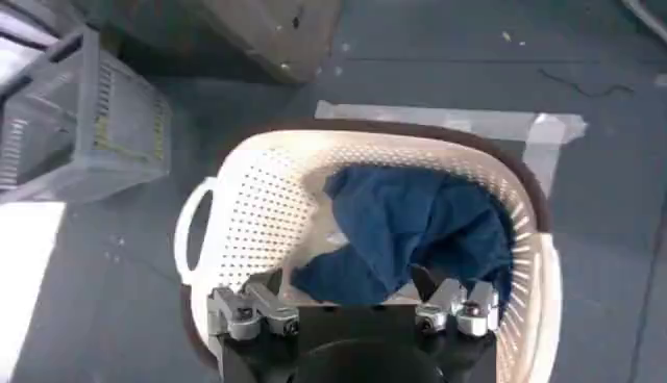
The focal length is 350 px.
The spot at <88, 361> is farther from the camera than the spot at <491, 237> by 44.6 centimeters.
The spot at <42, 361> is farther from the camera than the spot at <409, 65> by 31.5 centimeters.
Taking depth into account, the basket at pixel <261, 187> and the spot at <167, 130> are 42.0 centimeters apart.
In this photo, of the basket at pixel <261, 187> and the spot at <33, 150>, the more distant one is the spot at <33, 150>.
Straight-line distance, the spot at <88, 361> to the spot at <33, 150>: 50.6 centimeters.
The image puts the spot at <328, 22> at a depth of 60.4 centimeters.
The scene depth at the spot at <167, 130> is 75.8 centimeters.
